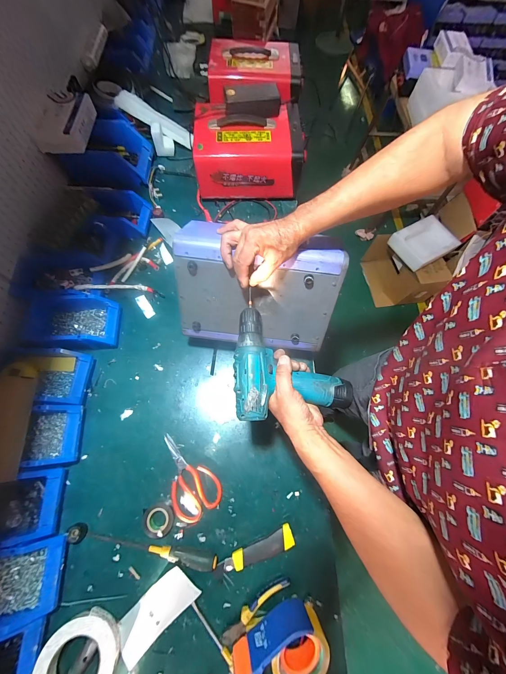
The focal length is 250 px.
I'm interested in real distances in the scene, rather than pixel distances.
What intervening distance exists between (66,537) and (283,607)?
428 mm

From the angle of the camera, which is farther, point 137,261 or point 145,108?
point 145,108

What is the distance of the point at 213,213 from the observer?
2.684ft

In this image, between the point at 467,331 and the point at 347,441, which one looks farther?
the point at 347,441

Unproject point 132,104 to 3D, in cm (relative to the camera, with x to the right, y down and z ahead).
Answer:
(-37.8, -73.0, 79.6)

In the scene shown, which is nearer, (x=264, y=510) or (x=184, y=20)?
(x=264, y=510)

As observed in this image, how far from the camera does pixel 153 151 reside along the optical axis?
833 mm

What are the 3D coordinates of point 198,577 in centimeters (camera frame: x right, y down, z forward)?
(-10.2, 45.3, 47.8)

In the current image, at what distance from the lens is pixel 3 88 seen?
1.886 feet

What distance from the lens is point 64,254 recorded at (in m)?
0.66

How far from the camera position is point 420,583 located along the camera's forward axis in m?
0.25

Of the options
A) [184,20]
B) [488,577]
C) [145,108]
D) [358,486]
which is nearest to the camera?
[488,577]

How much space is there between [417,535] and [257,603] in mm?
383

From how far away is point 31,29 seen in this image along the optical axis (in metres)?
0.72

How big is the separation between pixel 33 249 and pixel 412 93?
170.7 cm

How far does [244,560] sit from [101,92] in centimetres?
135.6

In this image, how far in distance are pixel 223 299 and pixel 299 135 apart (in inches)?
22.11

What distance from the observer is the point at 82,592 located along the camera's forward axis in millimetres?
481

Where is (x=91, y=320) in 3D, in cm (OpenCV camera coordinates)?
(-40.5, -4.1, 63.5)

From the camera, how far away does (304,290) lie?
49.1 cm

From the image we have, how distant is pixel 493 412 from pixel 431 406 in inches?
3.42

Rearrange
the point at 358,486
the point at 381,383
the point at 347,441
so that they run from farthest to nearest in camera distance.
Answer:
the point at 347,441, the point at 381,383, the point at 358,486

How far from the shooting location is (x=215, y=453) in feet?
1.88
